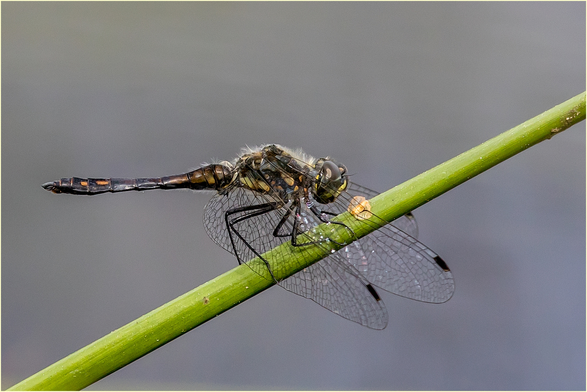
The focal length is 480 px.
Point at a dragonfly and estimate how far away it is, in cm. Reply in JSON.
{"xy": [298, 217], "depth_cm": 4.8}
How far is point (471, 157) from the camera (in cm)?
3.7
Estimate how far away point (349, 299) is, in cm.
4.8
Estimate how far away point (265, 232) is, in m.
0.049
